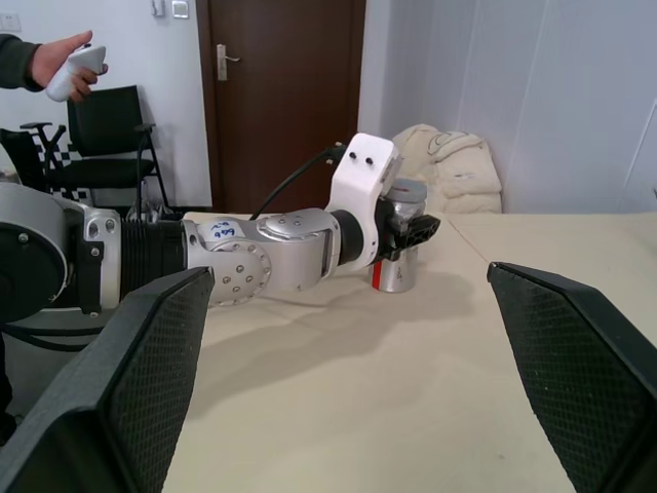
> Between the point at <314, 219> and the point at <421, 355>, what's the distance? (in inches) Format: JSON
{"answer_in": 6}
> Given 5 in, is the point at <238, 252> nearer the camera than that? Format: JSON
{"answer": false}
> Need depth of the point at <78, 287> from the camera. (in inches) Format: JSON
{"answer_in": 10}
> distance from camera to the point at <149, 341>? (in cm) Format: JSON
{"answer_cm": 7}
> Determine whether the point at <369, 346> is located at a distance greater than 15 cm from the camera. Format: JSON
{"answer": true}
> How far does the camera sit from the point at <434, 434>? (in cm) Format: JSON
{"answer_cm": 27}
